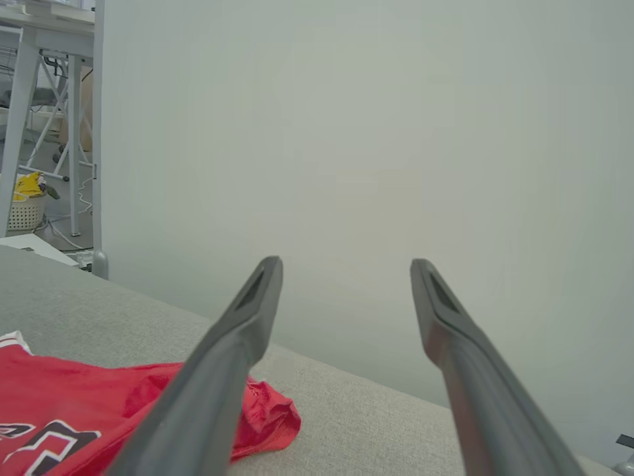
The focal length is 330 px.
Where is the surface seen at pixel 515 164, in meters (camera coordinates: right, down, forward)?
(0.289, -0.107, 0.453)

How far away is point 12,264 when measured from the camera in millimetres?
498

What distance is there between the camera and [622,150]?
401 millimetres

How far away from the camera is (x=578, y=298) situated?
0.466 metres

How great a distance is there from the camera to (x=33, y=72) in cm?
98.5

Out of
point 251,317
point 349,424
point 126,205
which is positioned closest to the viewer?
point 251,317

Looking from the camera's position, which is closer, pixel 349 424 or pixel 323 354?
pixel 349 424

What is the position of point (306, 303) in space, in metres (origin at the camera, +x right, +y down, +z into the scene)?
(-0.020, 0.129, 0.644)

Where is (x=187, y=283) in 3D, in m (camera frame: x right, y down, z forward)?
(-0.290, 0.102, 0.746)

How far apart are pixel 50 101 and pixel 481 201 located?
2.914m

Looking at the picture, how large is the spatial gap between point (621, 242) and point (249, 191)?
0.606m

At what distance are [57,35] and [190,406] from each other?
1.235m

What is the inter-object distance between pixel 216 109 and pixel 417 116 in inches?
14.48

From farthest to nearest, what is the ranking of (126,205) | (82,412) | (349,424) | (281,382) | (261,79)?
(126,205) > (261,79) > (281,382) > (349,424) > (82,412)

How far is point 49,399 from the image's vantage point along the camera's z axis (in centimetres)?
27.6

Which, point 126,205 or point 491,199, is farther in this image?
point 126,205

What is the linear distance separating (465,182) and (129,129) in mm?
679

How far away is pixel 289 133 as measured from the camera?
1.872ft

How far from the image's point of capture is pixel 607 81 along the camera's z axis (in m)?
0.390

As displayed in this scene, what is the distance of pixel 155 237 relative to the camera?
749mm

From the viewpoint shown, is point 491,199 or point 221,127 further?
point 221,127

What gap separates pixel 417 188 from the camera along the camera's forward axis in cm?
51.3
